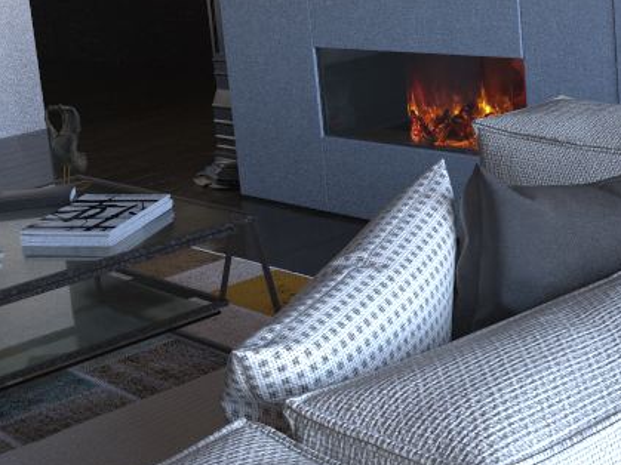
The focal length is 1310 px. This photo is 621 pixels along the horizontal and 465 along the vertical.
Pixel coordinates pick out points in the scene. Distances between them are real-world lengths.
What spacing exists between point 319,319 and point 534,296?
1.03 feet

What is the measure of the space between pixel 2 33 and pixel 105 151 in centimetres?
99

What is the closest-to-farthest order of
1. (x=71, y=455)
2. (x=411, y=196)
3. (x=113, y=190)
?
(x=411, y=196), (x=71, y=455), (x=113, y=190)

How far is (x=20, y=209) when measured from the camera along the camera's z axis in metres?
3.15

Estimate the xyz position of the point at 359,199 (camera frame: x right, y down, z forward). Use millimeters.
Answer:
(157, -109, 4266)

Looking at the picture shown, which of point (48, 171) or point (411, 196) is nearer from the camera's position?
point (411, 196)

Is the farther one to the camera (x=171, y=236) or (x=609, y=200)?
(x=171, y=236)

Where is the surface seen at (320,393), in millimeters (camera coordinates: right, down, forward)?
(9, 152, 1269)

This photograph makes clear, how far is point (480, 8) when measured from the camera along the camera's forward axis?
12.0ft

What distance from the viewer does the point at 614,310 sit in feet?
4.50

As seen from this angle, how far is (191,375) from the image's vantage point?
3101 millimetres

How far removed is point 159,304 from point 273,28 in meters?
1.61

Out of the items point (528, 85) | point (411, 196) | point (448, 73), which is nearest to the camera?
point (411, 196)

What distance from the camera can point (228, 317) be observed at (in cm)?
347

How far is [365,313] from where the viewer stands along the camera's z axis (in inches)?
54.5

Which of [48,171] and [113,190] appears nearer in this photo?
[113,190]

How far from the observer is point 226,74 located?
16.2ft

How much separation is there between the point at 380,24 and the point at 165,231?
1.42 m

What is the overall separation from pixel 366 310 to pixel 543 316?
0.18 m

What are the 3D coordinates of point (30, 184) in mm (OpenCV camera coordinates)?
(-1147, -197, 5340)

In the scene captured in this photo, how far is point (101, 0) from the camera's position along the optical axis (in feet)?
28.7

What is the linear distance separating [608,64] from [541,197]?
195 cm

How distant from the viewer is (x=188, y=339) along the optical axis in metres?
3.29
